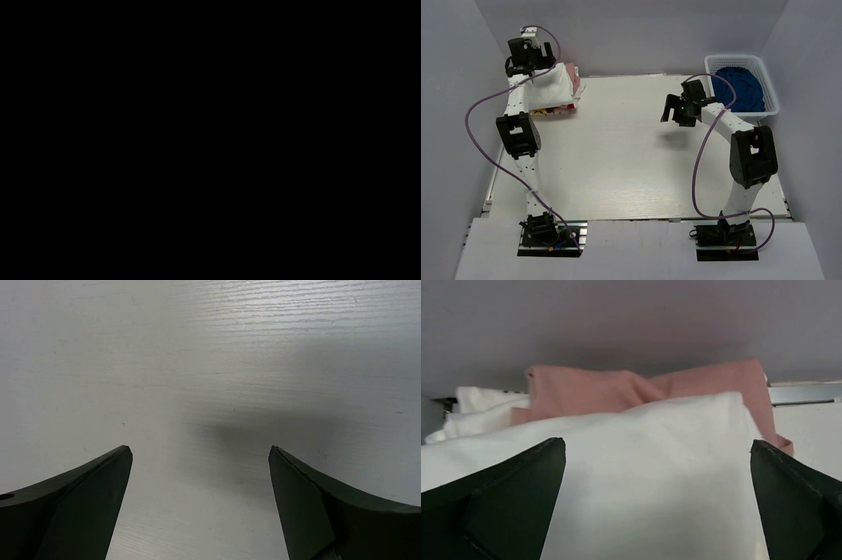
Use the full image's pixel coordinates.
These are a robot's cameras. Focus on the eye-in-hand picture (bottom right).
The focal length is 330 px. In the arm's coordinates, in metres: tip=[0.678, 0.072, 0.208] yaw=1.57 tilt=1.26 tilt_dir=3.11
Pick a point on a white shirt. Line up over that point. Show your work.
White shirt: pixel (649, 491)
Going straight down, the gripper lands at: (651, 473)
Error right in the picture: about -0.001 m
Error up in the picture: about -0.011 m
Picture right, in the arm's axes = (cos(yaw), sin(yaw)) = (cos(1.57), sin(1.57)) = (0.001, 1.000)
Picture up, in the arm's axes = (-sin(yaw), cos(yaw)) = (-1.000, 0.001)
Move = error right * picture right + error up * picture up = -0.001 * (0.001, 1.000) + (-0.011) * (-1.000, 0.001) = (0.011, -0.001) m
Goal = tip + move = (0.678, 0.072) + (0.011, -0.001) = (0.689, 0.071) m
Distance to move = sqrt(0.011^2 + (-0.001)^2) = 0.011 m
Lined up before moving (within 0.02 m)? 0.011 < 0.02, so yes
